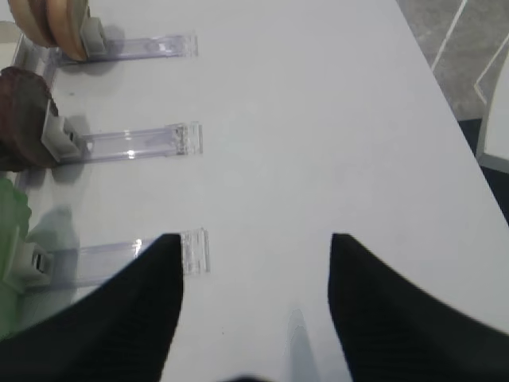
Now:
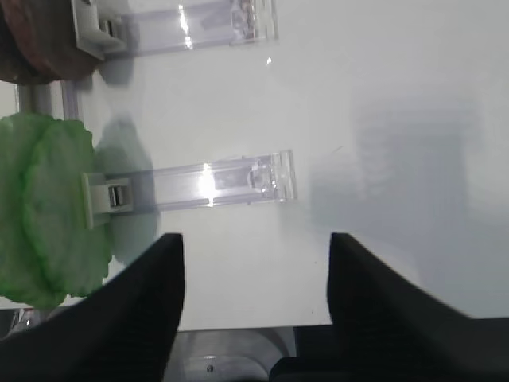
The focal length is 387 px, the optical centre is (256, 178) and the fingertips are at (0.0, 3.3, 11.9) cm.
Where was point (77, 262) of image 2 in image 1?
out of view
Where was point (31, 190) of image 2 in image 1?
out of view
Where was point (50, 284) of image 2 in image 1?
out of view
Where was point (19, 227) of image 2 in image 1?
out of view
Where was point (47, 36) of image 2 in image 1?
[21, 121]
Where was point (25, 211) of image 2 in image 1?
out of view
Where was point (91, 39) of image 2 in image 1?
[54, 142]
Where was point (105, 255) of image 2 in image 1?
[10, 327]
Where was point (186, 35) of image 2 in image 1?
[130, 149]
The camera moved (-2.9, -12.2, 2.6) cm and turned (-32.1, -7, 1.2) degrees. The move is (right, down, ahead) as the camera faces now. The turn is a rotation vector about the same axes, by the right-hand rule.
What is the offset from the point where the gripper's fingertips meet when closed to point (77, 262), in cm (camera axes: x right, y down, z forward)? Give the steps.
Same point in image 1: out of view, so can't triangulate
Estimated depth ≈ 24.0 cm
Right of the camera = (x - centre x) · depth / focal length = (77 - 256) · 24.0 / 387 = -11.1 cm
Down from the camera = (y - centre y) · depth / focal length = (262 - 178) · 24.0 / 387 = 5.2 cm
Offset = (right, down, depth) - fingertips = (-11.1, 5.2, 24.0) - (0.0, 3.3, 11.9) = (-11.1, 1.9, 12.1) cm
If I closed now, would that point be between the fingertips? no
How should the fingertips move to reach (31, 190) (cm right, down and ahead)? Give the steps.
Same point in image 1: out of view, so can't triangulate
Estimated depth ≈ 20.7 cm
Right of the camera = (x - centre x) · depth / focal length = (31 - 256) · 20.7 / 387 = -12.0 cm
Down from the camera = (y - centre y) · depth / focal length = (190 - 178) · 20.7 / 387 = 0.6 cm
Offset = (right, down, depth) - fingertips = (-12.0, 0.6, 20.7) - (0.0, 3.3, 11.9) = (-12.0, -2.7, 8.8) cm
If I closed now, would that point be between the fingertips? no
